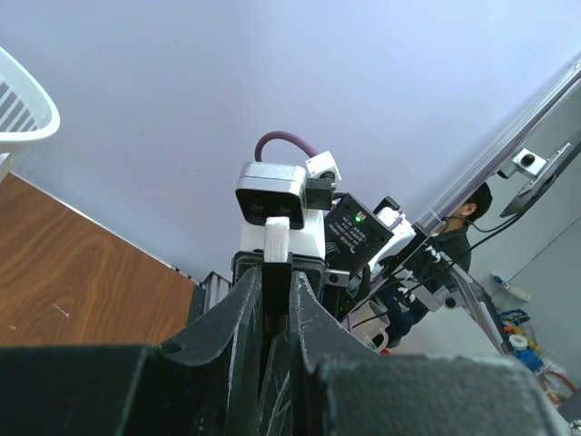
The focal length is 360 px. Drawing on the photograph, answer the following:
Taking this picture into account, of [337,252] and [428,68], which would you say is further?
[428,68]

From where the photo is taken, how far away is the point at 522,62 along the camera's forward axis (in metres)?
0.68

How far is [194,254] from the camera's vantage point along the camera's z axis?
0.76 m

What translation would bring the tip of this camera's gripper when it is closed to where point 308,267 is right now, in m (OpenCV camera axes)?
(0.015, 0.004, 0.066)

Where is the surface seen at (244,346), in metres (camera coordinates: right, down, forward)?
(-0.012, 0.030, 0.084)

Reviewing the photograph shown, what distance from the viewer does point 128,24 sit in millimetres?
580

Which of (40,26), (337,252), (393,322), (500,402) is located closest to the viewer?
(500,402)

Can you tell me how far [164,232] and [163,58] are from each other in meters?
0.33

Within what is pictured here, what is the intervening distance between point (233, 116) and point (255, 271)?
566mm

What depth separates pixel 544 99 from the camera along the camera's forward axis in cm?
71.0

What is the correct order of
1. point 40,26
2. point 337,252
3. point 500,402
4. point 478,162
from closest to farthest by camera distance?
point 500,402, point 337,252, point 40,26, point 478,162

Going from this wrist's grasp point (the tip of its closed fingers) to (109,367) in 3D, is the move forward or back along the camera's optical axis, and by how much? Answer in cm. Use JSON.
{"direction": "back", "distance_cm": 11.6}

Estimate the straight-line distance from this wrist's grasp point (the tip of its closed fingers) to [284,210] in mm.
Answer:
80

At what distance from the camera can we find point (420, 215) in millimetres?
792

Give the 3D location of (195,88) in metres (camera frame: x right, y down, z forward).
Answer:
(-0.180, -0.237, 0.630)

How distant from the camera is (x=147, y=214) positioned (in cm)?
71.4

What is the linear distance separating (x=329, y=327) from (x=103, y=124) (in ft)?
2.25

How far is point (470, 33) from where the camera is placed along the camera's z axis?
0.65 m

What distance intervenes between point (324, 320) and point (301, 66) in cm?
62.0

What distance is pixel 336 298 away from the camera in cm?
24.2

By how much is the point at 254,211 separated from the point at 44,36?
1.954ft

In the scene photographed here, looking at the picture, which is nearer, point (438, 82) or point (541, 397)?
point (541, 397)

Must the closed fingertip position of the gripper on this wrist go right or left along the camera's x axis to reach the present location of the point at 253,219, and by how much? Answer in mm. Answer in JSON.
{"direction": "left", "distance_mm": 20}

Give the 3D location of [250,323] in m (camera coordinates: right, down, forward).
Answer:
(-0.012, 0.027, 0.095)

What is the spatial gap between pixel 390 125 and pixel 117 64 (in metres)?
0.51

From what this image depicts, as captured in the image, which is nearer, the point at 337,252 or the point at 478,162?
the point at 337,252

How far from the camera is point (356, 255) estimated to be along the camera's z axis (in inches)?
11.68
